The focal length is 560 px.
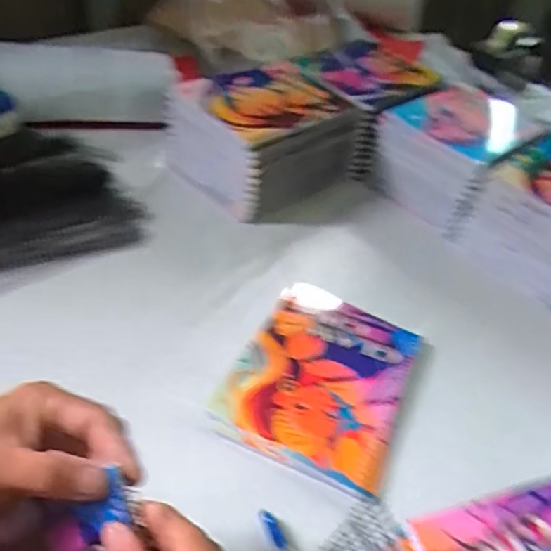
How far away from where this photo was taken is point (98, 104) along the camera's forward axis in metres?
0.82

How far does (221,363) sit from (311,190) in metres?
0.30

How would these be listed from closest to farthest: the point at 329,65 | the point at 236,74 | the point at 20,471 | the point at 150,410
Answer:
1. the point at 20,471
2. the point at 150,410
3. the point at 236,74
4. the point at 329,65

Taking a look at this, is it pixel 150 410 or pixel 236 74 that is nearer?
pixel 150 410

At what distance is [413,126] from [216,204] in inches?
10.77

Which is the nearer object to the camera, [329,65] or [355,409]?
[355,409]

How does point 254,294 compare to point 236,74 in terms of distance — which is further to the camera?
point 236,74

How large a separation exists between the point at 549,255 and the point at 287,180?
0.32 metres

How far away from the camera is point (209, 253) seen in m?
0.65

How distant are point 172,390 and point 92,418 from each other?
206mm

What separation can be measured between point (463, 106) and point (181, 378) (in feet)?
1.92

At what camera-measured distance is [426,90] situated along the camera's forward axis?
806 millimetres

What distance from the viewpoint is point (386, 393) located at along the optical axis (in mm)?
516

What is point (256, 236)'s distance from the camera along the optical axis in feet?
2.23

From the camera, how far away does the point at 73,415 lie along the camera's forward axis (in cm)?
29.2

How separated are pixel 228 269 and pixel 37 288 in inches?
7.88

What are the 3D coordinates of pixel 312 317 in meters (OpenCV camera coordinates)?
(0.038, 0.043, 0.569)

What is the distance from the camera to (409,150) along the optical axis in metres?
0.74

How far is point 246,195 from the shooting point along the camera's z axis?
0.67m

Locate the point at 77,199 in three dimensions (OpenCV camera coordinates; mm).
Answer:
(-229, -88, 647)

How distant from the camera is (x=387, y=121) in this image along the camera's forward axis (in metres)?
0.72

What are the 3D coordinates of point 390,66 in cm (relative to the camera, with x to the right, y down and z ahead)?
(17.9, -32.5, 86.6)

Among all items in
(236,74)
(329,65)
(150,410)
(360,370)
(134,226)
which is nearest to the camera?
(150,410)
